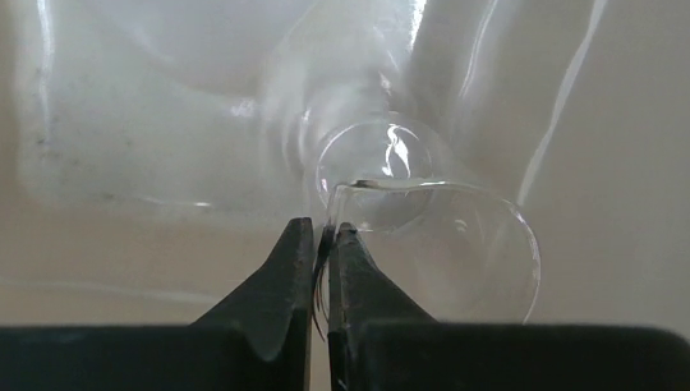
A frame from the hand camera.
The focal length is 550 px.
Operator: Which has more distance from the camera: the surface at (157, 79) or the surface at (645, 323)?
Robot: surface at (157, 79)
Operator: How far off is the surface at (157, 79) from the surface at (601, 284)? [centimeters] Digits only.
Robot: 15.6
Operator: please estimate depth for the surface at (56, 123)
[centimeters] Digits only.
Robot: 19.5
